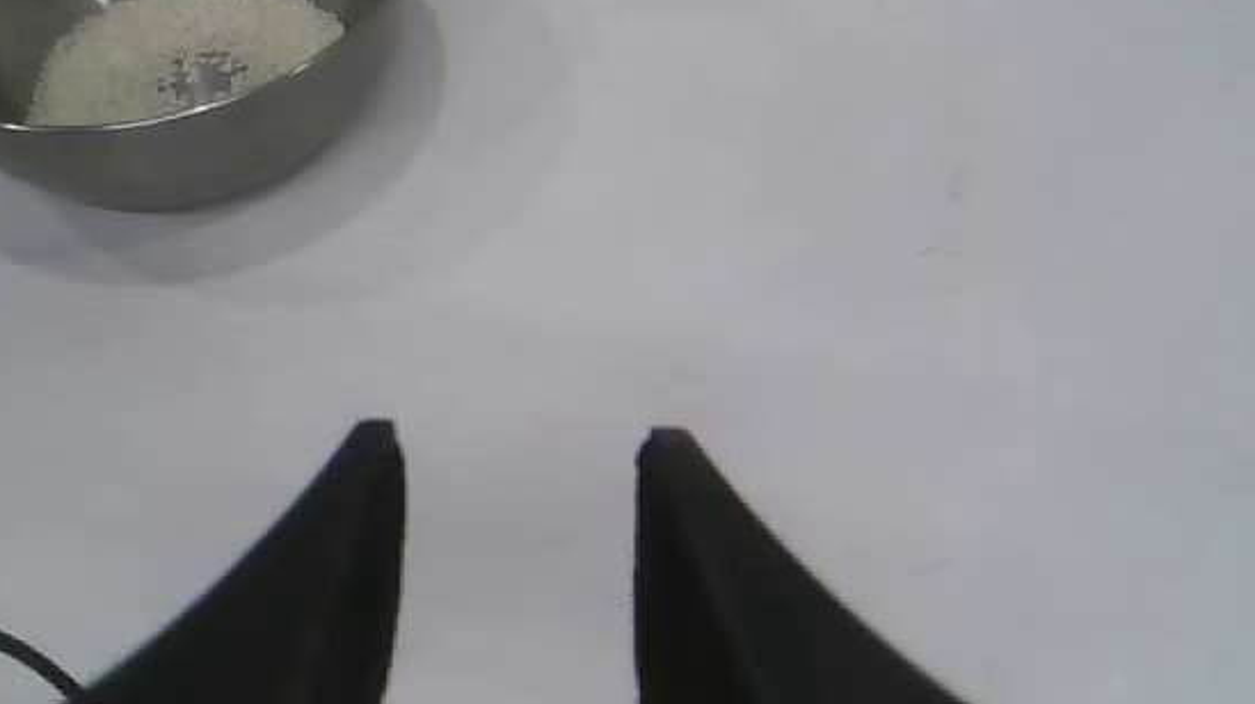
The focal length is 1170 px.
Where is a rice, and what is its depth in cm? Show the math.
Location: (190, 44)
Opposite edges: (37, 81), (324, 10)
Span in pixels = sqrt((324 - 37)^2 + (81 - 10)^2) = 296 px
Real span ≈ 11.7 cm
Depth = focal length * real span / span in pixels = 1170 * 11.7 / 296 = 46.2 cm
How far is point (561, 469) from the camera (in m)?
0.362
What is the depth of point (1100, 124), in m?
0.449
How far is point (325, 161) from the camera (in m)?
0.452
